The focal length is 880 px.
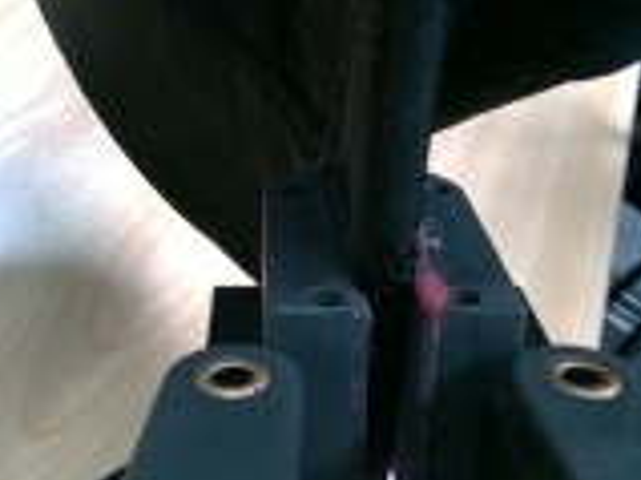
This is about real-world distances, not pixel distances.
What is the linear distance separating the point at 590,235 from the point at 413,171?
0.946ft

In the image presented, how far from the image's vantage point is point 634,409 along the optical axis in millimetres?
71

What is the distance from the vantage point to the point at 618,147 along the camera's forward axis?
410 mm

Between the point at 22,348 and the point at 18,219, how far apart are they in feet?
0.136

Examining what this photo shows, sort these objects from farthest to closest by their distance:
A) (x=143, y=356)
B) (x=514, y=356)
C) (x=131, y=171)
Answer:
(x=131, y=171) → (x=143, y=356) → (x=514, y=356)

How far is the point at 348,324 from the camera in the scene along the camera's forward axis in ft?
0.261

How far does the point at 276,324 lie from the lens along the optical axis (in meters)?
0.079

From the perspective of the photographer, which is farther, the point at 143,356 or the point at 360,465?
the point at 143,356

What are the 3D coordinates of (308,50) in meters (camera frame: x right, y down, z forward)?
(-0.002, -0.025, 0.115)

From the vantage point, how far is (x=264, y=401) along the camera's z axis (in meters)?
0.069

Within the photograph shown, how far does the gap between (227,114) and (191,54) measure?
1.1 cm

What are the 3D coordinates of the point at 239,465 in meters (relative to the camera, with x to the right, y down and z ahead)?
(-0.006, 0.016, 0.062)

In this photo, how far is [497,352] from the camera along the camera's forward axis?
0.266 feet

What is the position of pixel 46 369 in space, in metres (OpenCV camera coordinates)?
(-0.069, 0.032, 0.217)

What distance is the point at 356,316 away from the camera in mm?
79

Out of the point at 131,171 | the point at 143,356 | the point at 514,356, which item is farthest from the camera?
the point at 131,171

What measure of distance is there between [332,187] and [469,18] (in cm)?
2.6

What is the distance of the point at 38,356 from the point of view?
21.8cm

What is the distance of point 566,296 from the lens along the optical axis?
1.059ft

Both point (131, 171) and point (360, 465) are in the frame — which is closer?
point (360, 465)
